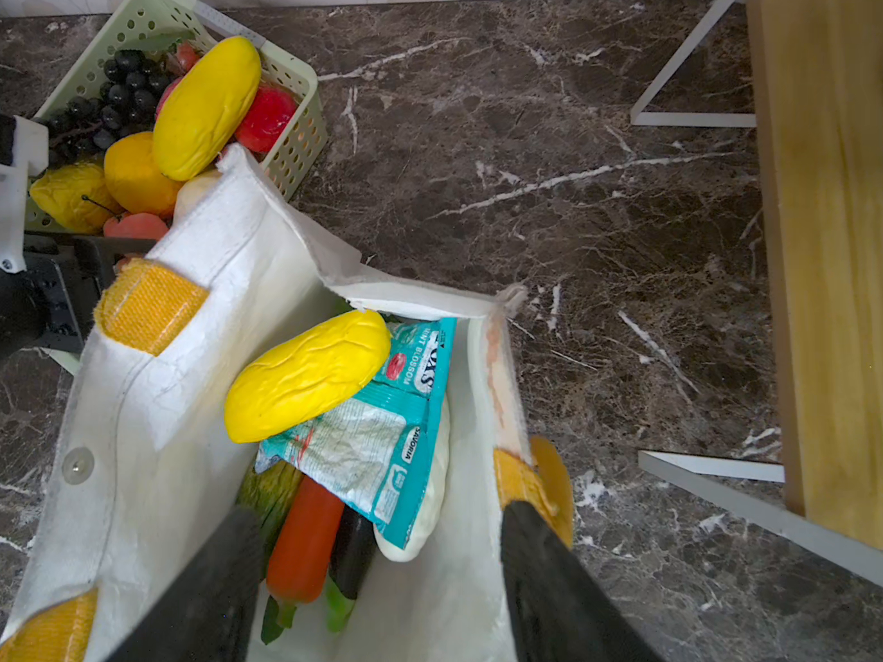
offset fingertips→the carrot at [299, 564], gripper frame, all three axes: left: 5.5 centimetres, down: 21.0 centimetres, forward: 12.2 centimetres
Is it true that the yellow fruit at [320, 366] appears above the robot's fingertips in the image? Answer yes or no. yes
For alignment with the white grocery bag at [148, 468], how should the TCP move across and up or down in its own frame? left: 12.4 centimetres, down: 10.1 centimetres
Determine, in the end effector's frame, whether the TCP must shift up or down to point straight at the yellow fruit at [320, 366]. down
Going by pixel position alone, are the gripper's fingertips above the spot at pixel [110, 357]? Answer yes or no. no
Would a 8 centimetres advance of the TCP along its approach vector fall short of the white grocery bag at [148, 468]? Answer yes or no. yes
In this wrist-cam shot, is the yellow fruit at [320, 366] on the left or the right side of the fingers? left
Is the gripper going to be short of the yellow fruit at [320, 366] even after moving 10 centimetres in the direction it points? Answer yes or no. yes
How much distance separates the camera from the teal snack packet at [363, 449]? 27.5 centimetres
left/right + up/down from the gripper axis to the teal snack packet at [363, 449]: left: 1.0 centimetres, down: 12.6 centimetres
